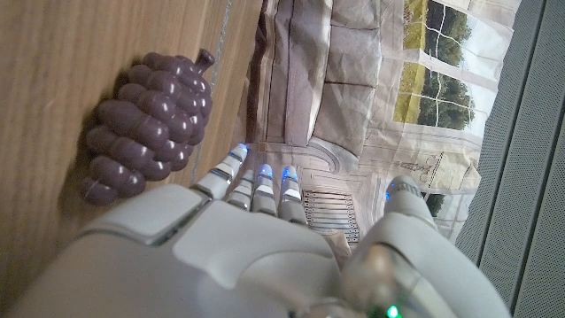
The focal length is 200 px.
Guess how far the surface at (x=451, y=149) is from the lens.
roughly 56.8 centimetres
Does the surface at (x=467, y=248) appear closer to the camera than the surface at (x=446, y=89) in this picture?
no
Depth to the surface at (x=463, y=205), please.
roughly 63.1 centimetres
What's the distance to the surface at (x=510, y=178) from the camera position?
roughly 109.8 centimetres
Kindly provide the distance between the surface at (x=510, y=178) and the surface at (x=446, y=89).
roughly 100.9 centimetres
What's the z-distance of the surface at (x=309, y=147) from the camera?
roughly 57.5 centimetres
Find the distance between the surface at (x=308, y=88) and the camera.
roughly 59.9 centimetres
